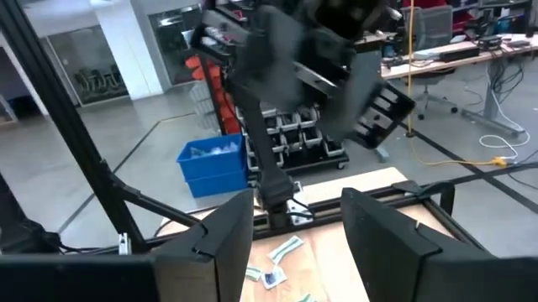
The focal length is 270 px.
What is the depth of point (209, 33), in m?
0.215
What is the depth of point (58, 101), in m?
0.502
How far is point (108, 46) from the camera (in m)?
5.401
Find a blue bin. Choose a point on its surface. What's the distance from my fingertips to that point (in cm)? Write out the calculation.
Where the fingertips would meet: pixel (296, 199), depth ≈ 10.9 cm
Blue bin: pixel (208, 166), depth ≈ 237.2 cm
Forward = object depth − fingertip depth = 237.2 − 10.9 = 226.3 cm
Right of the fingertips ≈ -54.9 cm
Down from the fingertips ≈ 9.7 cm
Straight-line distance = √(forward² + right² + down²) = √(226.3² + (-54.9)² + 9.7²) = 233.1 cm
